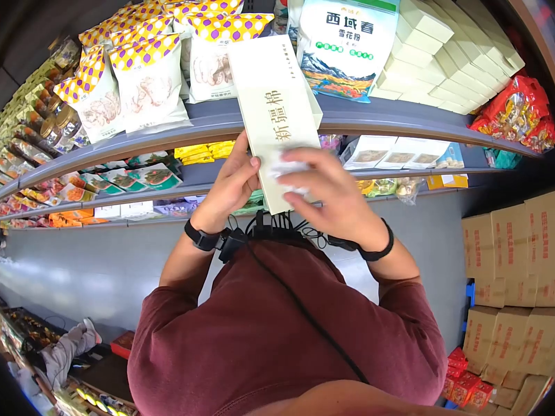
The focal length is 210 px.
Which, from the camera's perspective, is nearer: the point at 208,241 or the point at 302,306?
the point at 302,306

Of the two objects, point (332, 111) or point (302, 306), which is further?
point (332, 111)

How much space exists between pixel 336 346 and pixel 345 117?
1.583 feet

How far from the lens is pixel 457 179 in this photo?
1339mm

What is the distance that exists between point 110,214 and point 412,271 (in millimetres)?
1474

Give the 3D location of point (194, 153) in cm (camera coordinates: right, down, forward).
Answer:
(-31.9, -20.7, 75.4)

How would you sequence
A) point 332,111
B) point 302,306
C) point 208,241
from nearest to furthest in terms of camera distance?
point 302,306, point 208,241, point 332,111

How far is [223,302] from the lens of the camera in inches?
9.63

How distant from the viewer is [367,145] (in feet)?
2.44

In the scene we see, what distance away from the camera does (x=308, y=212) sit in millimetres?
256

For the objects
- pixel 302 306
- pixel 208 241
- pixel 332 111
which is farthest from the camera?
pixel 332 111

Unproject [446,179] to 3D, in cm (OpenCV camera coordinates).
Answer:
(140.9, -22.3, 135.0)

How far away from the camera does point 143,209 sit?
1.07m

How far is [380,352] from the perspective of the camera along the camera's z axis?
177 mm

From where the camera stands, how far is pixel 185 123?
38.7 centimetres

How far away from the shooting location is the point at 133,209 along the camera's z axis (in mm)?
1066

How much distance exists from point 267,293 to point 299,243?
0.28 meters

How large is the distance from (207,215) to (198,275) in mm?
126

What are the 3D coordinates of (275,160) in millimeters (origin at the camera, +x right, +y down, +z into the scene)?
(-3, -58, 256)

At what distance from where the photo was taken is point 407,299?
0.28 metres

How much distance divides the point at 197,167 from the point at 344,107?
0.64 meters

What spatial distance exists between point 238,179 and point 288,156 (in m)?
0.08
